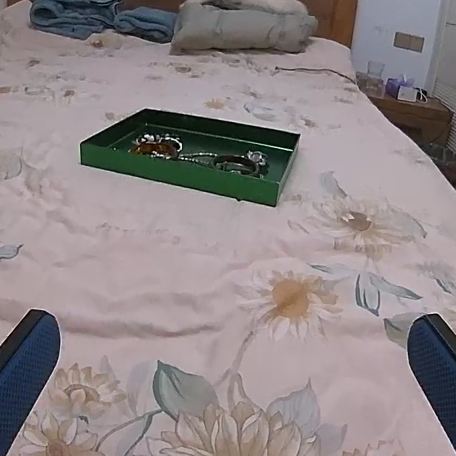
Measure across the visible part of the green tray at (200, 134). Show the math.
True span ≈ 31.5 cm
Edge pixels: (98, 132), (289, 171)
Apparent span = sqrt((289 - 98)^2 + (171 - 132)^2) = 195 px
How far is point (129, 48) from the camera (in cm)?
159.1
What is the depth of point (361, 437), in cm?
24.4
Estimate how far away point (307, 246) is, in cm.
45.0
